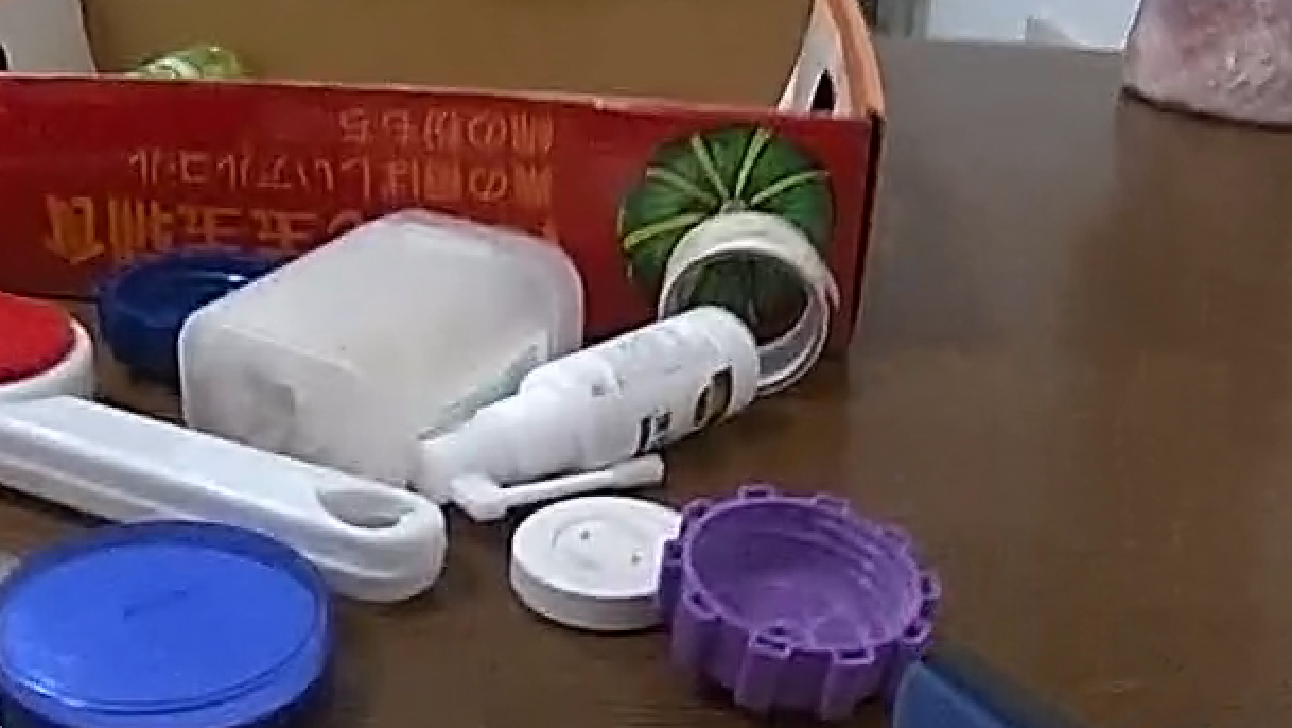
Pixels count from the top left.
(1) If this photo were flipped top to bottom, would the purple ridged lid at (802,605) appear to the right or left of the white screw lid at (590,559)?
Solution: Right
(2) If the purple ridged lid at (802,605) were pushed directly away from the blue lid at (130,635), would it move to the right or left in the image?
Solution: Right
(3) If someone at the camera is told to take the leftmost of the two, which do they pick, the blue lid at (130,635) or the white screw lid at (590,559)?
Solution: The blue lid
